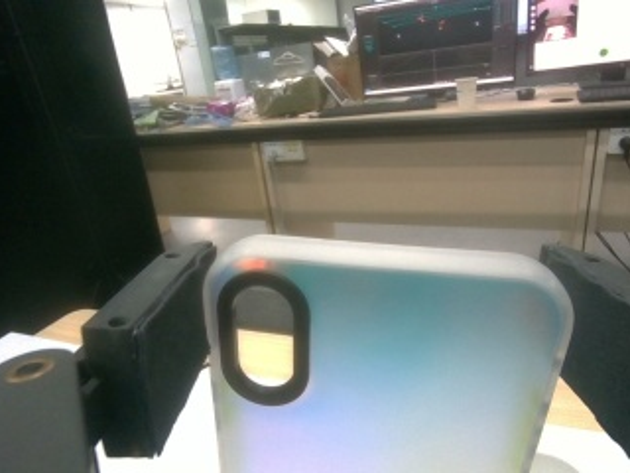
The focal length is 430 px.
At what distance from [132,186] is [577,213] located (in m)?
1.490

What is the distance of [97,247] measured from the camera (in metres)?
1.519

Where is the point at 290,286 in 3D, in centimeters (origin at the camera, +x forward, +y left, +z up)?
(7.7, 0.4, -0.9)

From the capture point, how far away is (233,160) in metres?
1.803

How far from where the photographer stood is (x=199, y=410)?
16.46 inches

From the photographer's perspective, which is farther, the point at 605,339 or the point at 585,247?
the point at 585,247

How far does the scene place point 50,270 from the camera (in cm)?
146.3

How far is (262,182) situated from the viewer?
70.57 inches

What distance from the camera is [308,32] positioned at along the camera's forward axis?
201.2cm

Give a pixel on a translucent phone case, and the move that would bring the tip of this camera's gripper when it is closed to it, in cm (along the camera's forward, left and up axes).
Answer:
(390, 363), offset (-3.1, 0.0, -1.7)

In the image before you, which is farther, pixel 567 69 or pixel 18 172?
pixel 567 69

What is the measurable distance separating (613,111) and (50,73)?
5.090 feet

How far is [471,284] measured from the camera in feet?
0.242

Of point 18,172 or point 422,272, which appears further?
point 18,172

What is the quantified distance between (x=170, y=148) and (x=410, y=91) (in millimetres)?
1055

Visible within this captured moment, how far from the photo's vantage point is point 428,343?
0.257 ft

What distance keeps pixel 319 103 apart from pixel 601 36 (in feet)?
3.438

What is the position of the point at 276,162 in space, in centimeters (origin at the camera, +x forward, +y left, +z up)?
(174.3, 15.3, 29.9)
